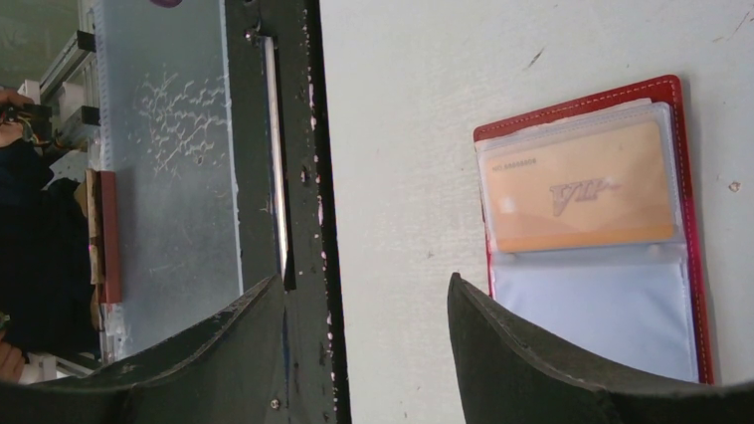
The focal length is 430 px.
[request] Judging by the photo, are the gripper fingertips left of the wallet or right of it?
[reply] left
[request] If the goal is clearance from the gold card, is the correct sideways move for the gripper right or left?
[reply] left
